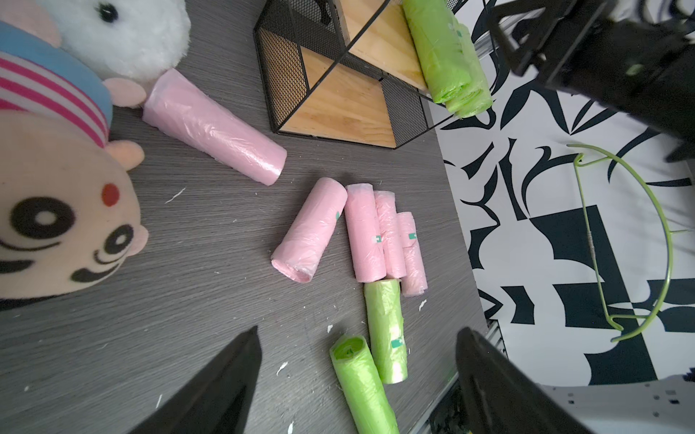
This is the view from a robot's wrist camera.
Q: If I'm looking through this camera, how far away is point (104, 400)?
A: 18.8 cm
Q: Which is closer: point (507, 125), point (148, 145)?
A: point (148, 145)
Q: distance camera point (203, 100)
A: 24.7 cm
Q: From where this photo was taken, how far away is point (202, 111)?
A: 24.4 cm
Q: Under 70 cm from the camera, point (392, 53)?
A: yes
Q: Work out how far point (436, 145) is from the camera's viewpoint.
A: 74.4 cm
